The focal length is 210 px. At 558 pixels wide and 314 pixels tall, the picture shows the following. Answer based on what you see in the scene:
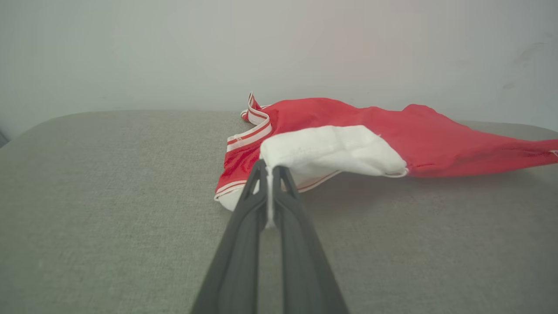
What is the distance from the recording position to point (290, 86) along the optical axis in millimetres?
538

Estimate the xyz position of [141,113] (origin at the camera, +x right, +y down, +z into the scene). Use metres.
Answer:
(-0.237, -0.063, 0.362)

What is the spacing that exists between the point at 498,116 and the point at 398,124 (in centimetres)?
61.0

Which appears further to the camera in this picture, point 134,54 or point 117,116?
point 134,54

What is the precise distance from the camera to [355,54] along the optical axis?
0.503m

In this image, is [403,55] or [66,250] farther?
[403,55]

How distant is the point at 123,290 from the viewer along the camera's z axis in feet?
0.498

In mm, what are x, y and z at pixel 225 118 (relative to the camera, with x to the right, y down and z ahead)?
(-88, -52, 354)

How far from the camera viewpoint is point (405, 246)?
0.193 meters

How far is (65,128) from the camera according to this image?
0.310 metres

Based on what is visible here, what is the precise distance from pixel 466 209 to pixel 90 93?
2.495 feet

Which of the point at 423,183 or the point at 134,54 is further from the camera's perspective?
the point at 134,54

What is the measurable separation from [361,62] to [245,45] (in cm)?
28.1

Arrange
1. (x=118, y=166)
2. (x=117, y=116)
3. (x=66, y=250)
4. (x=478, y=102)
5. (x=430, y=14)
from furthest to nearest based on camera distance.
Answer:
1. (x=478, y=102)
2. (x=430, y=14)
3. (x=117, y=116)
4. (x=118, y=166)
5. (x=66, y=250)

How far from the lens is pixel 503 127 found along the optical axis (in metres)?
0.418

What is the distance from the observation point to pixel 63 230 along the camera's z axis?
182mm

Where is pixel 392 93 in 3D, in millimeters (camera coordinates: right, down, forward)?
(311, -156, 576)

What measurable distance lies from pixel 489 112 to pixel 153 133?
923mm

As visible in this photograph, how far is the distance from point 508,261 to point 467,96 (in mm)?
596

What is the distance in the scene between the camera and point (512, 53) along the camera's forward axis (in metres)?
0.526

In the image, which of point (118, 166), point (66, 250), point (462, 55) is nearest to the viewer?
point (66, 250)

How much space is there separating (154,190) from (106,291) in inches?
3.80

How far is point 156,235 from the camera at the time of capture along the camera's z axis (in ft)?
0.609
